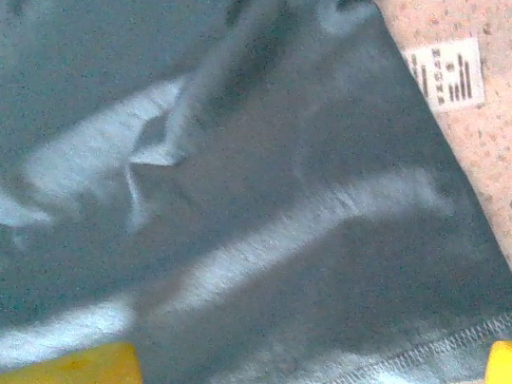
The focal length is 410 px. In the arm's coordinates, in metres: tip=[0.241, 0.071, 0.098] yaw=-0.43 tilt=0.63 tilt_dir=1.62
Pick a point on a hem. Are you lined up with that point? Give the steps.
Hem: at (389, 365)
Where the gripper would land if lowered straight down: (377, 309)
Gap right in the picture ≈ 0.004 m
Gap up in the picture ≈ -0.023 m
Picture right, in the arm's axes = (cos(yaw), sin(yaw)) = (cos(-0.43), sin(-0.43)) = (0.909, -0.417)
Picture up, in the arm's axes = (-sin(yaw), cos(yaw)) = (0.417, 0.909)
Move = gap right * picture right + gap up * picture up = 0.004 * (0.909, -0.417) + (-0.023) * (0.417, 0.909) = (-0.006, -0.023) m
New position = tip + move = (0.241, 0.071) + (-0.006, -0.023) = (0.235, 0.048) m
Distance to move = sqrt((-0.006)^2 + (-0.023)^2) = 0.024 m
Lined up (within 0.02 m)? 0.024 >= 0.02, so no
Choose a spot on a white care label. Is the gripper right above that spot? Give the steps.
White care label: at (447, 73)
Where the gripper would land if lowered straight down: (377, 309)
Gap right in the picture ≈ 0.032 m
Gap up in the picture ≈ 0.097 m
Picture right, in the arm's axes = (cos(yaw), sin(yaw)) = (cos(-0.43), sin(-0.43)) = (0.909, -0.417)
Picture up, in the arm's axes = (-sin(yaw), cos(yaw)) = (0.417, 0.909)
Move = gap right * picture right + gap up * picture up = 0.032 * (0.909, -0.417) + 0.097 * (0.417, 0.909) = (0.070, 0.075) m
New position = tip + move = (0.241, 0.071) + (0.070, 0.075) = (0.311, 0.146) m
Distance to move = sqrt(0.070^2 + 0.075^2) = 0.103 m
Lined up (within 0.02 m)? 0.103 >= 0.02, so no
